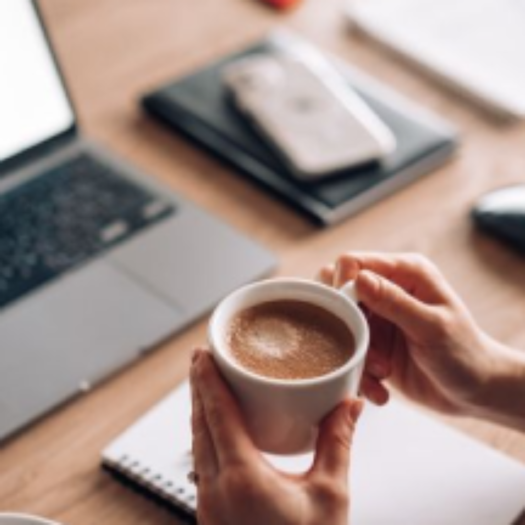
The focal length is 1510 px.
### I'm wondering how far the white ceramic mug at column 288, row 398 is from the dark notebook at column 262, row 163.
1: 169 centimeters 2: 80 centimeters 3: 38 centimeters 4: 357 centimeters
3: 38 centimeters

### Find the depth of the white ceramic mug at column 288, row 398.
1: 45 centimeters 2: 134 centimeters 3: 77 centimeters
3: 77 centimeters

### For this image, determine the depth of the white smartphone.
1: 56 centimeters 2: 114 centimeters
2: 114 centimeters

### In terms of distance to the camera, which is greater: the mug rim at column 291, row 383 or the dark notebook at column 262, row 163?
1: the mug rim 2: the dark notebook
2: the dark notebook

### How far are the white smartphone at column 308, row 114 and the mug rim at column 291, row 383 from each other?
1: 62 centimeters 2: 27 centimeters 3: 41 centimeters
3: 41 centimeters

